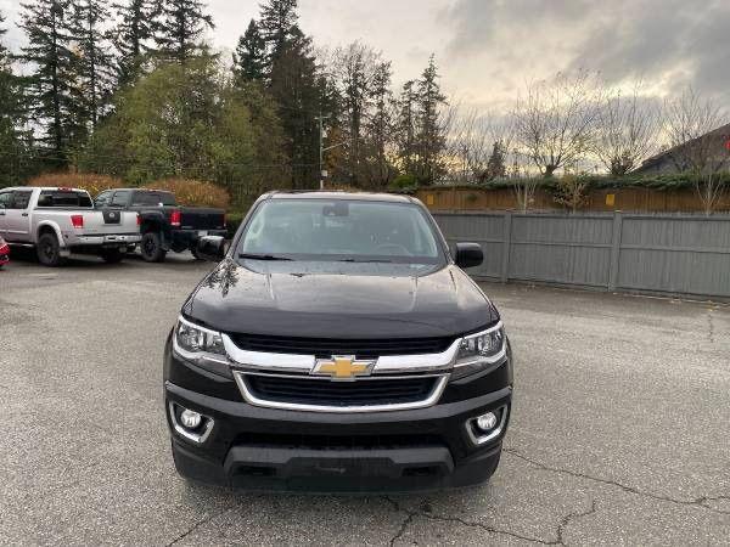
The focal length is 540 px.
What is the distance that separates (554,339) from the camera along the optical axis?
6.95 metres

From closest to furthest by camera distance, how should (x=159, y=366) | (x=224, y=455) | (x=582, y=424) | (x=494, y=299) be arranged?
(x=224, y=455)
(x=582, y=424)
(x=159, y=366)
(x=494, y=299)

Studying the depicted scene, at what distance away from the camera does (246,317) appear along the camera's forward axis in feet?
8.21

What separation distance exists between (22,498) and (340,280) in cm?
208

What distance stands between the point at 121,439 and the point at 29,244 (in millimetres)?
11586

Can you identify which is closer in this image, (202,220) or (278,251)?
(278,251)

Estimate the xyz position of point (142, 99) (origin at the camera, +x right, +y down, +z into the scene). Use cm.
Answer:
(-1148, -903, 2778)

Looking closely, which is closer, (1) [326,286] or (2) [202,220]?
(1) [326,286]

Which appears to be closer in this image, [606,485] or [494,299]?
[606,485]

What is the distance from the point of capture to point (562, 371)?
217 inches

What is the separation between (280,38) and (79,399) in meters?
49.7

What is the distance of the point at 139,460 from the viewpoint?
11.0ft

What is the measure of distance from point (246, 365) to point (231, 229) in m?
19.8

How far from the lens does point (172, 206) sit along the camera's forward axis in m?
15.3

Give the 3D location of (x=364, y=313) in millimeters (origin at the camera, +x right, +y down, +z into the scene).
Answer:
(-3, 188, 2551)

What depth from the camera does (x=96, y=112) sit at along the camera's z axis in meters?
44.2

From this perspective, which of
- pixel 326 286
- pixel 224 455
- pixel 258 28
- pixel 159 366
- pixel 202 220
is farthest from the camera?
pixel 258 28

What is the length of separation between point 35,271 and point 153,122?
17470 mm

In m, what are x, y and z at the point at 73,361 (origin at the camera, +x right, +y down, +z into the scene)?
(-2.94, 0.89, 5.43)

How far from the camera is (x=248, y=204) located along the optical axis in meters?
31.3

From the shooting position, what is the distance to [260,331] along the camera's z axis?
243cm

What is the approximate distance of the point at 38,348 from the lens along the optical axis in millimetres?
5910

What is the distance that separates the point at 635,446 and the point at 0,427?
4480mm
